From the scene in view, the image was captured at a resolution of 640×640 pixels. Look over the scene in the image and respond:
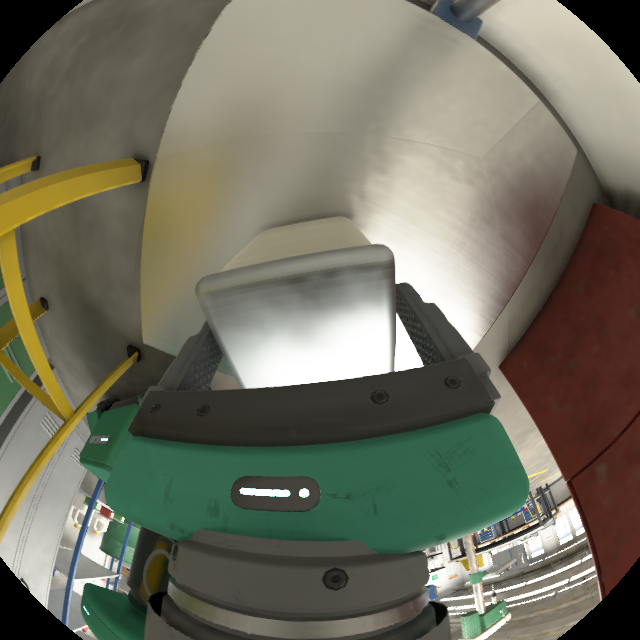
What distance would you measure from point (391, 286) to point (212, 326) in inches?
3.33

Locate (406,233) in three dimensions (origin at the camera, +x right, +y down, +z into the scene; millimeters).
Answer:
(83, -83, 209)

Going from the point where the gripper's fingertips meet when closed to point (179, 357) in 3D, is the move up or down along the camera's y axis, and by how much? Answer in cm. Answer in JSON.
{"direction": "down", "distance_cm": 2.6}

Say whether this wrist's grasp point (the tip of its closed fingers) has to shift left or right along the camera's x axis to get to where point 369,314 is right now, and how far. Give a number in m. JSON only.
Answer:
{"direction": "right", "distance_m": 0.029}

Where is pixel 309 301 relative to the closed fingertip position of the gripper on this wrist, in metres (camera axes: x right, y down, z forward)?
(0.003, -0.001, -0.051)

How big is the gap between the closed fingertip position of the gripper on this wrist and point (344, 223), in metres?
0.065

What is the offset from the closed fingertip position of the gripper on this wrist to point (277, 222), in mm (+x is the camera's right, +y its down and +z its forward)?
(-32, -82, 52)

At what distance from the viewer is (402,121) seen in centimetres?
15.2

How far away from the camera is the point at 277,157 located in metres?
0.172

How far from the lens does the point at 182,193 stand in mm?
183

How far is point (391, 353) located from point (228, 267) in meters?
0.092

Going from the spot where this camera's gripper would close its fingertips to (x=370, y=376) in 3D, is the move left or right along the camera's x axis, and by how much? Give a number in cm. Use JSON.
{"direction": "right", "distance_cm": 2.1}

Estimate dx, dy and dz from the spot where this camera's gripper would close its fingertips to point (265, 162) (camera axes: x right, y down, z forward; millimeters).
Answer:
(-40, -130, 22)

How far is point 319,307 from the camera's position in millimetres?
102

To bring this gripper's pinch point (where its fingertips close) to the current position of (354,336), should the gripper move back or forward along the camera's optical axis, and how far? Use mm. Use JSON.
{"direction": "back", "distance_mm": 42}

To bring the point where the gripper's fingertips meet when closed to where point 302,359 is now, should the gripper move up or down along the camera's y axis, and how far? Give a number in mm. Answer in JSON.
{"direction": "down", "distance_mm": 27}

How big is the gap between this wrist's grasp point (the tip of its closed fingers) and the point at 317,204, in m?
0.105

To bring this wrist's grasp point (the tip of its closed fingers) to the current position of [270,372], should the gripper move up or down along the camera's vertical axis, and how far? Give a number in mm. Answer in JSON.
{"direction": "down", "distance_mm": 35}

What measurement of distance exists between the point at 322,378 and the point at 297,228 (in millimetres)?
109

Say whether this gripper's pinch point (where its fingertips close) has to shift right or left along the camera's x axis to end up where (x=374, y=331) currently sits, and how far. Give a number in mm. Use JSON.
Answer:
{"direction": "right", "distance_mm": 32}
